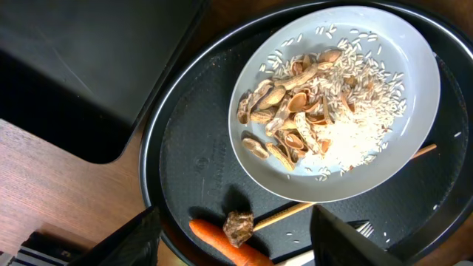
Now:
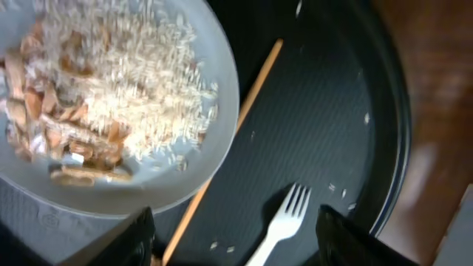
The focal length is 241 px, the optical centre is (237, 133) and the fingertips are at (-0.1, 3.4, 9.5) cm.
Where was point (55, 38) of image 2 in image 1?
[341, 71]
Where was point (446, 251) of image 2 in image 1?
out of view
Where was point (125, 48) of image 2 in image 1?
[372, 103]
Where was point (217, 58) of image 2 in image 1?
[398, 132]
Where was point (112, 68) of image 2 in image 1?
[361, 111]
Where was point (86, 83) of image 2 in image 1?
[345, 112]
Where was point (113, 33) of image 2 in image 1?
[371, 90]
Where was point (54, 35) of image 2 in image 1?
[341, 70]
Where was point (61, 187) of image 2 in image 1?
[243, 148]
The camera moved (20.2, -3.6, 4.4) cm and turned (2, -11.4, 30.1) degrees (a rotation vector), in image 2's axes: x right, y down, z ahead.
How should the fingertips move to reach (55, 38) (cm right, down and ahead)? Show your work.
Same point in image 1: (341, 71)
Lens distortion: small
Without the rotation = (341, 71) rotated by (-2, 11.4, -30.1) degrees = (351, 14)
Parallax in x = 351 - 55 = 296 px
Pixels from centre = 351 - 237 = 114 px
Depth = (focal length * move right - pixels from centre * move ahead) / parallax = (241 * 20.2 - 114 * 4.4) / 296 = (4868.2 - 501.6) / 296 = 4366.6 / 296 = 14.8 cm
Right of the camera ≈ -11.4 cm
Down from the camera ≈ -6.0 cm
Offset = (right, down, depth) - fingertips = (-11.4, -6.0, 14.8) - (-0.1, 3.4, 9.5) = (-11.3, -9.4, 5.3) cm
Is that point where the fingertips would close? no
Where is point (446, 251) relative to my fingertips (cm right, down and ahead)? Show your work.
Same point in image 1: out of view, so can't triangulate
Depth ≈ 23.7 cm
Right of the camera ≈ 20.9 cm
Down from the camera ≈ 11.8 cm
Offset = (right, down, depth) - fingertips = (20.9, 11.8, 23.7) - (-0.1, 3.4, 9.5) = (21.0, 8.4, 14.2) cm
Is that point where the fingertips would close? no
